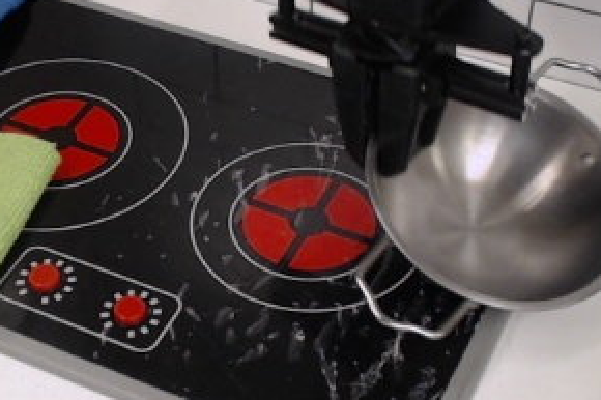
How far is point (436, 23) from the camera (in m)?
0.42
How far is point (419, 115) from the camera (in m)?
0.43
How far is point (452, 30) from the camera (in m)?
0.41
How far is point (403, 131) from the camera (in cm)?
44.2
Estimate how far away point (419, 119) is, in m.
0.43
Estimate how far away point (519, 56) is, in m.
0.40
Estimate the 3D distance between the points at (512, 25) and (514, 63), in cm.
1.3
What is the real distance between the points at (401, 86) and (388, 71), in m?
0.007
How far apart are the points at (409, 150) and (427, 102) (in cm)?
2.2
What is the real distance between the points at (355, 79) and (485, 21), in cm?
5.0
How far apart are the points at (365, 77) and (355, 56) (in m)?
0.01
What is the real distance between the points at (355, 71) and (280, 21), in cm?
3.9
